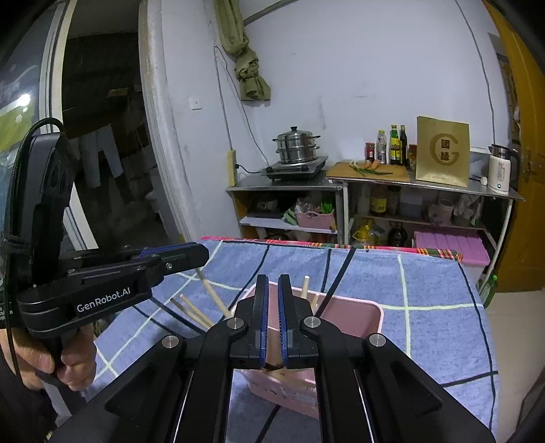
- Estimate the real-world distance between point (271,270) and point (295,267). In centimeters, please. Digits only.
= 5.6
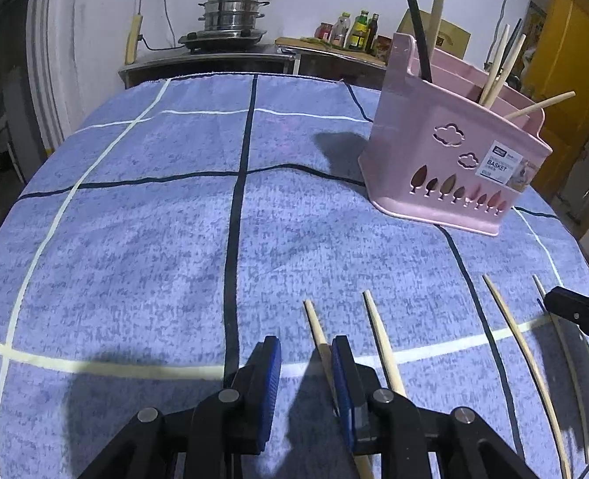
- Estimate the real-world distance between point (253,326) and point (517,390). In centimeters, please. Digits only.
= 17.5
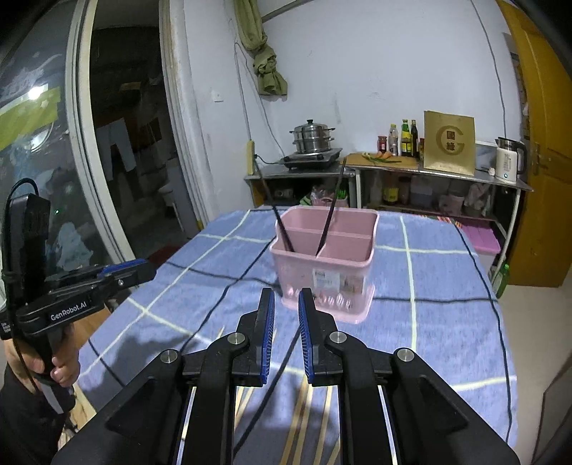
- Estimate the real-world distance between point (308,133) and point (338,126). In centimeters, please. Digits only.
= 34.5
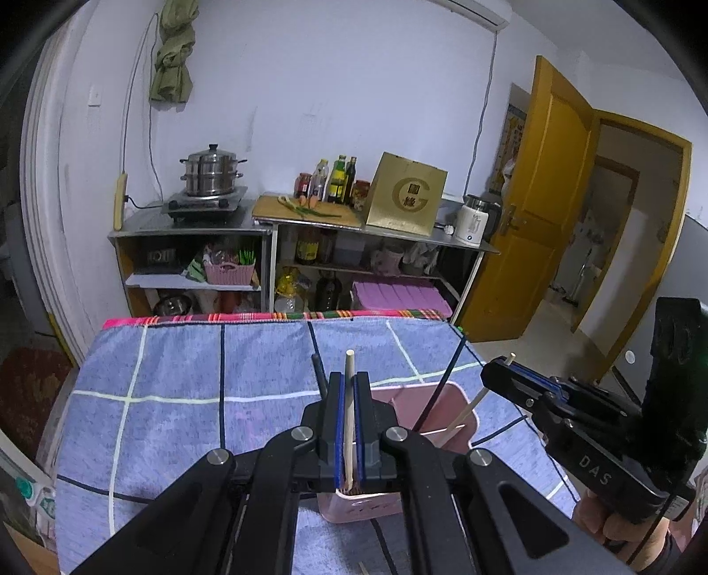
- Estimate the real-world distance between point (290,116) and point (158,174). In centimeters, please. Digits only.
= 78.7
